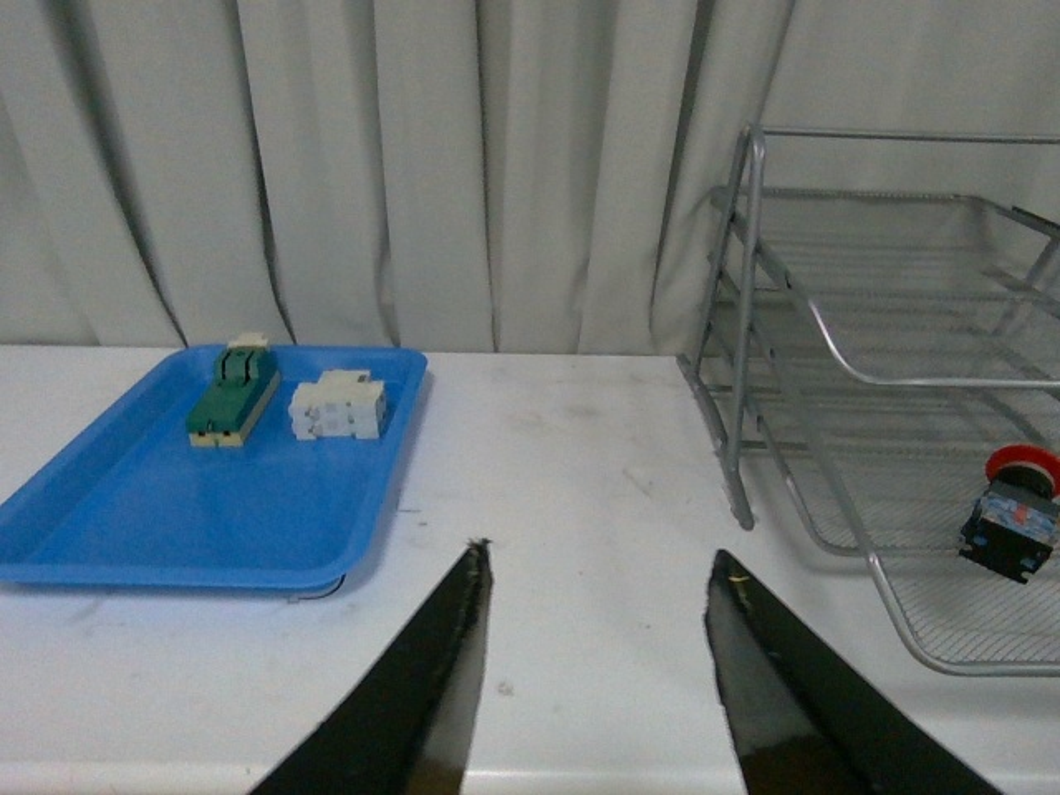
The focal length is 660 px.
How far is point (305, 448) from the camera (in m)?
0.572
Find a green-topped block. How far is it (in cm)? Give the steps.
Position in the image: (232, 395)
Opposite edges: (209, 385), (262, 412)
Size in the image = √((262 - 209)² + (412 - 385)²) = 59 px
True size ≈ 5.5 cm
Distance = focal length · true size / size in the image = 660 · 5.5 / 59 = 61.5 cm
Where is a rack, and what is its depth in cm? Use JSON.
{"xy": [749, 317], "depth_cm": 49.2}
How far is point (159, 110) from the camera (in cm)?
58.7
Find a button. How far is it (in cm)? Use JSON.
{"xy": [1014, 519], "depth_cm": 33.7}
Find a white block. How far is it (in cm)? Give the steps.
Position in the image: (338, 408)
Opposite edges: (290, 404), (386, 404)
Size in the image = 386 - 290 = 96 px
True size ≈ 8.1 cm
Distance = focal length · true size / size in the image = 660 · 8.1 / 96 = 55.7 cm
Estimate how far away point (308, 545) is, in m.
0.472
